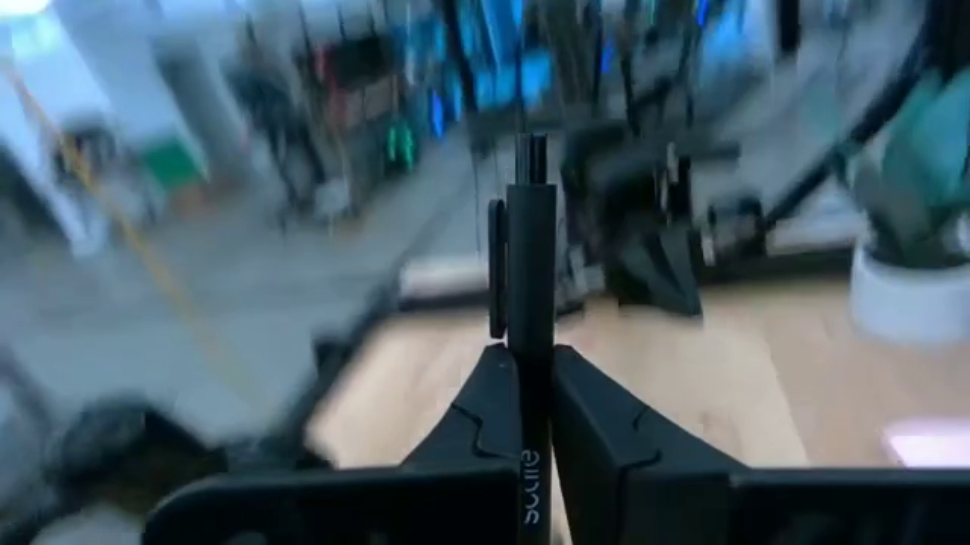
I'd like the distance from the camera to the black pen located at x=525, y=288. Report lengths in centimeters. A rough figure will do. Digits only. 10
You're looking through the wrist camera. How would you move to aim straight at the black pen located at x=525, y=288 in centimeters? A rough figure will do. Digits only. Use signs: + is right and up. [0, 2]
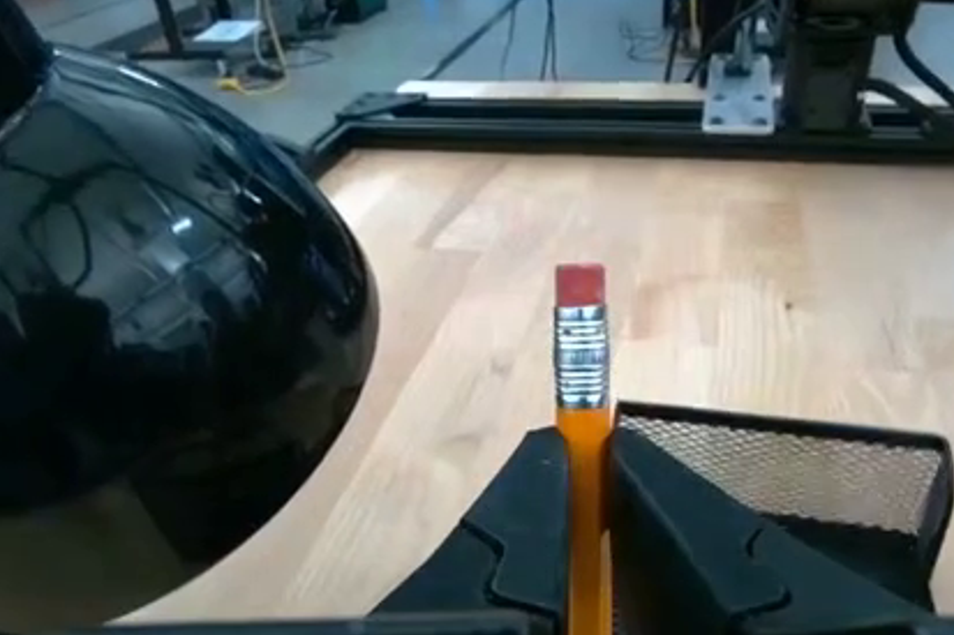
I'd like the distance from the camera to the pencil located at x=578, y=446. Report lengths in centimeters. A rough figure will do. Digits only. 10
